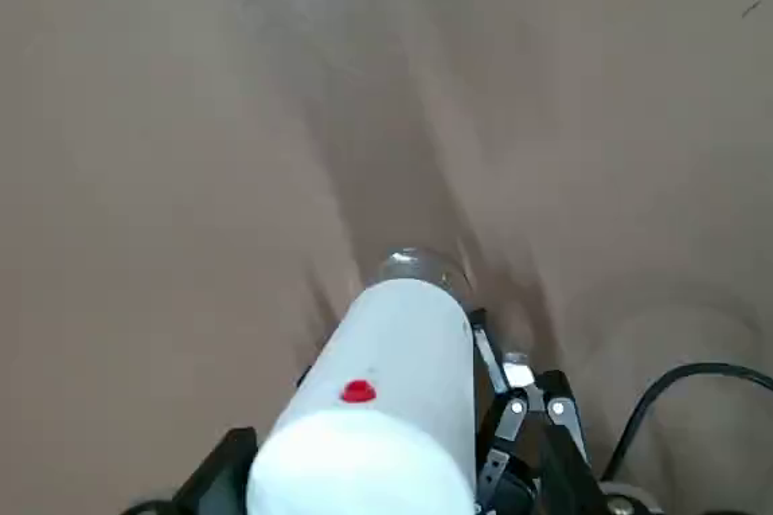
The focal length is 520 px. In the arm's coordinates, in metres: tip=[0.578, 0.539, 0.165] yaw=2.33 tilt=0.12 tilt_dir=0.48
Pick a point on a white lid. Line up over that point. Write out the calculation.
White lid: at (390, 422)
Where the gripper would land: (403, 432)
Error right in the image ≈ 0.000 m
Error up in the image ≈ 0.022 m
Image right, in the arm's axes = (cos(yaw), sin(yaw)) = (cos(2.33), sin(2.33)) = (-0.688, 0.725)
Image up, in the arm's axes = (-sin(yaw), cos(yaw)) = (-0.725, -0.688)
Move = error right · image right + error up · image up = 0.000 · (-0.688, 0.725) + 0.022 · (-0.725, -0.688) = (-0.016, -0.015) m
Target = tip + move = (0.578, 0.539) + (-0.016, -0.015) = (0.562, 0.524) m
Length of the move = √((-0.016)² + (-0.015)²) = 0.022 m
Lined up before the move (within 0.02 m)? 0.022 ≥ 0.02, so no
